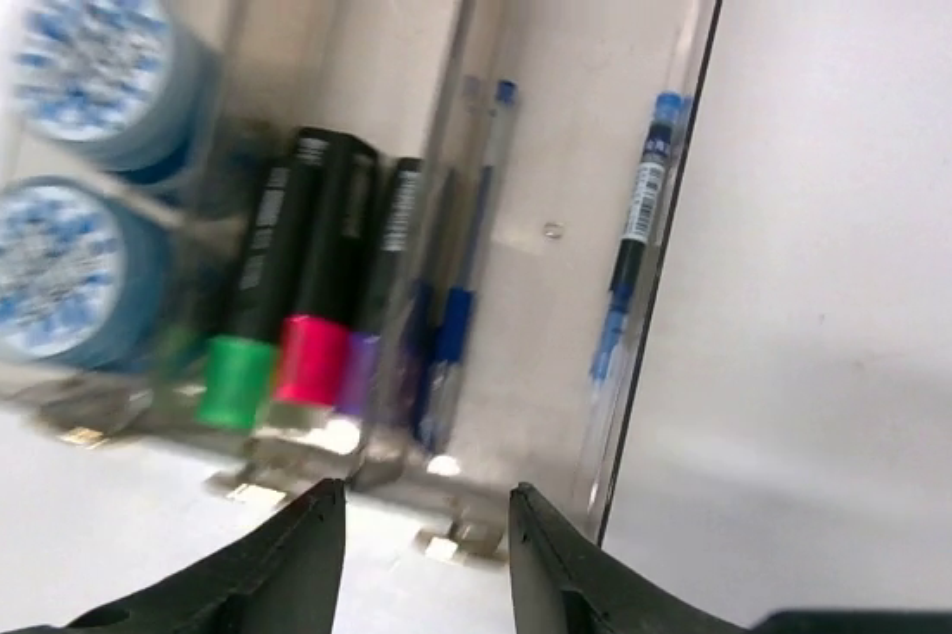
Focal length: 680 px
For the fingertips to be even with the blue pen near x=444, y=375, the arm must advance 4 in.
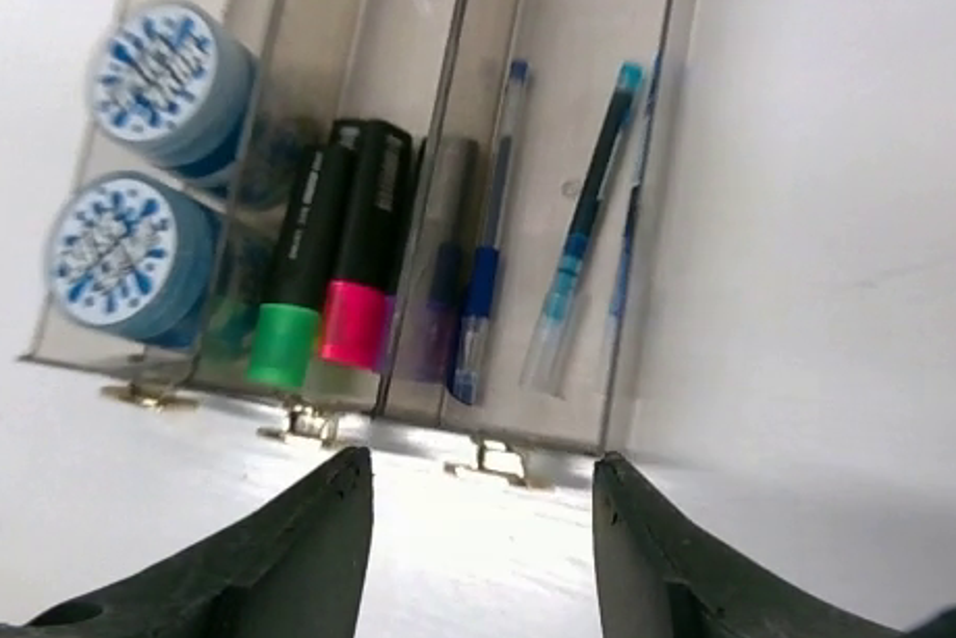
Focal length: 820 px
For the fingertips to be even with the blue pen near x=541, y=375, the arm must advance 5 in.
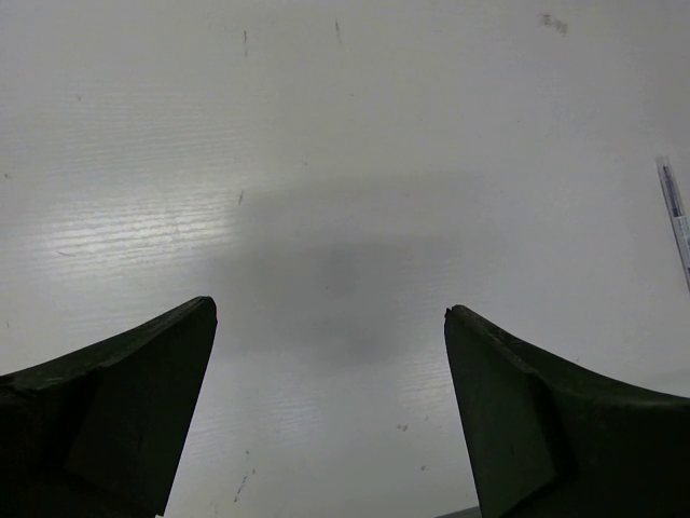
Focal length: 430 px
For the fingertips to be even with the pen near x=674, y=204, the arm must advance 8 in.
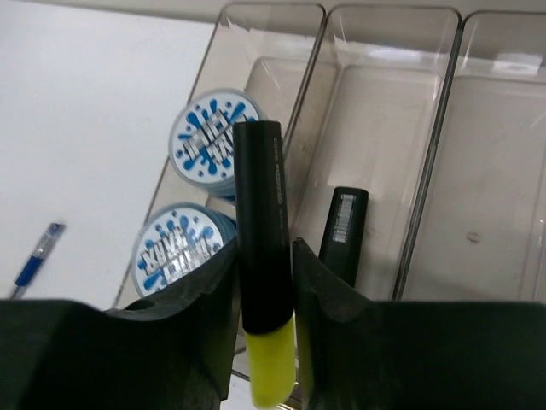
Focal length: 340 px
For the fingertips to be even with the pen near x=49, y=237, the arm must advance 4 in.
